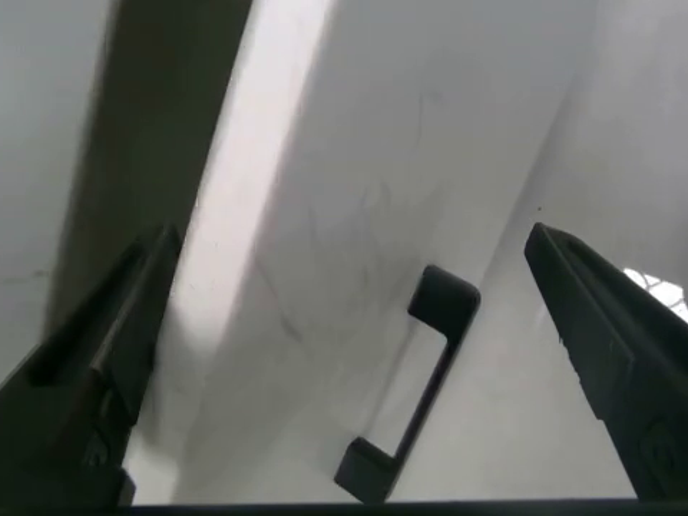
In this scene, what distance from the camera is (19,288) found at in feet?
0.404

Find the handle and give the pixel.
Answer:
[445, 303]

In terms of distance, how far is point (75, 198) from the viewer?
0.125 meters

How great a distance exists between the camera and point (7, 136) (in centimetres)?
10.8

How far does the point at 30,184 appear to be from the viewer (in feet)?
0.381

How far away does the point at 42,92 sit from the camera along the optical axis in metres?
0.111

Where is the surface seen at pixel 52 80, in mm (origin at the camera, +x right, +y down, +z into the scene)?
(-72, -44, 112)

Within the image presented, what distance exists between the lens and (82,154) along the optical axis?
0.404 feet

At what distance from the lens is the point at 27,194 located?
4.58 inches

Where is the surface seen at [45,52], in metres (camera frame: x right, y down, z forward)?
(-0.072, -0.049, 0.108)

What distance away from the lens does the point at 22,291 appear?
124 mm
